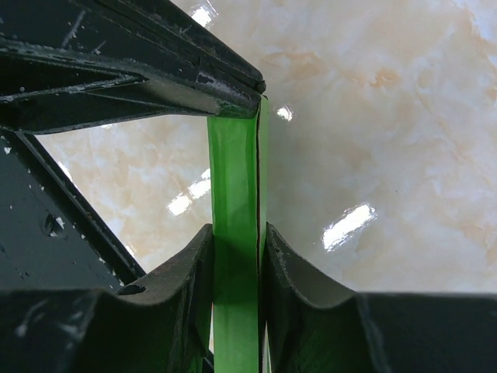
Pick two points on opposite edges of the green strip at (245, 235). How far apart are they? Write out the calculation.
Actual size ≈ 2.1 cm
Edges: (215, 234), (265, 236)
Apparent size = √((265 - 215)² + (236 - 234)²) = 50 px
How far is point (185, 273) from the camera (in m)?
0.085
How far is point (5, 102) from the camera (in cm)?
9.0
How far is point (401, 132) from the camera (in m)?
0.184
